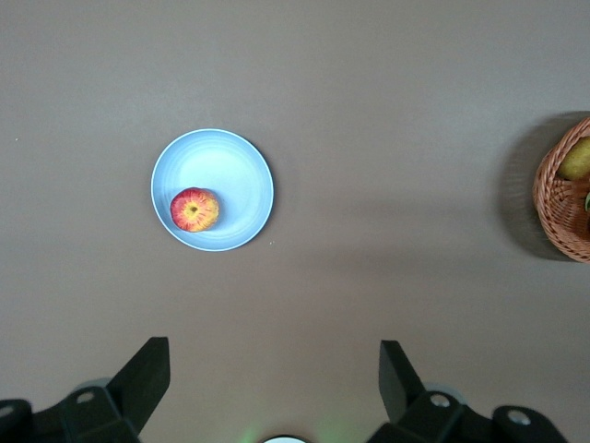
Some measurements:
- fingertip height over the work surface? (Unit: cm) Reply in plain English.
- To bring its tips level with the work surface, the hand must descend 45.4 centimeters.
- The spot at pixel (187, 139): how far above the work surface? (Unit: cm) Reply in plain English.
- The spot at pixel (187, 139) is 1.9 centimeters above the work surface.
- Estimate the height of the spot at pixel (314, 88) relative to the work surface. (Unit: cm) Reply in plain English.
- Relative to the work surface, the height of the spot at pixel (314, 88) is 0.0 centimeters.
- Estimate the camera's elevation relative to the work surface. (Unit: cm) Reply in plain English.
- The lens's height over the work surface is 60.3 centimeters.
